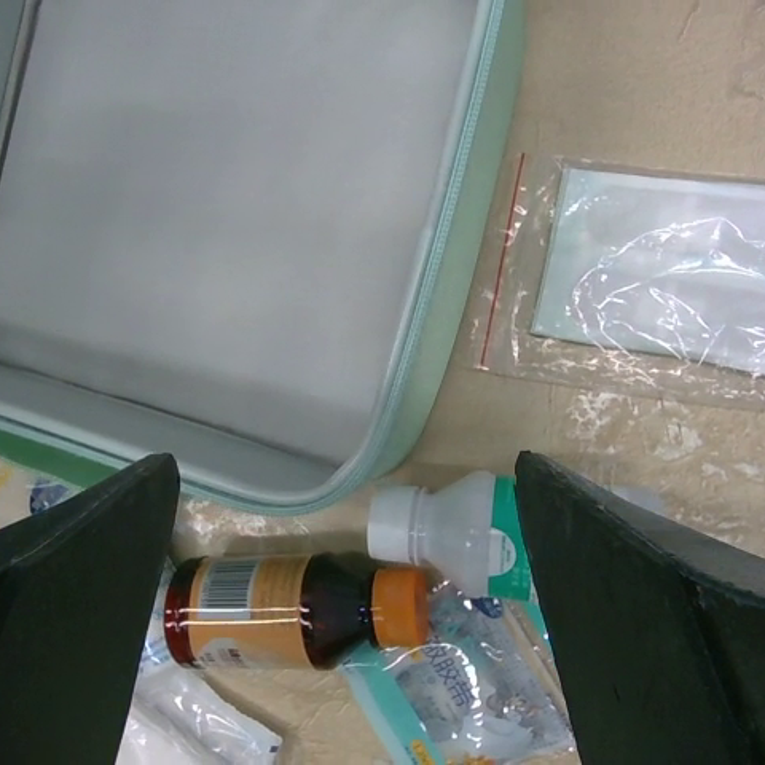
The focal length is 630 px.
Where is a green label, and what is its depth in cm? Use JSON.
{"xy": [507, 557], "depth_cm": 20.7}
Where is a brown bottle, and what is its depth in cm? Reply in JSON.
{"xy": [281, 609], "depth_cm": 23.0}
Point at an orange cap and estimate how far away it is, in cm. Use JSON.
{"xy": [397, 593], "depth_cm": 22.8}
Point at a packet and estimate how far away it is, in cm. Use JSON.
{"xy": [472, 697], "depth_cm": 24.5}
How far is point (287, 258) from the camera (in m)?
0.271
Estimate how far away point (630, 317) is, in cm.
23.6
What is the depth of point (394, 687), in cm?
24.9
